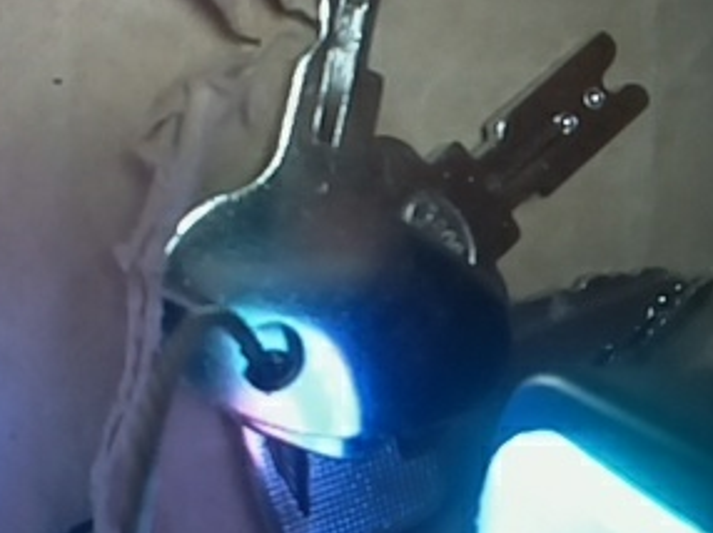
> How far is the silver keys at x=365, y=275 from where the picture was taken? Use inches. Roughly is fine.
3 inches
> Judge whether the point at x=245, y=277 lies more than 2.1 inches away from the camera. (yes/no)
yes
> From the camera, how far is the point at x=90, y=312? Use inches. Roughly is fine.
3 inches
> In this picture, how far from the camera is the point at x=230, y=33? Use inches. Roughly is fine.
3 inches
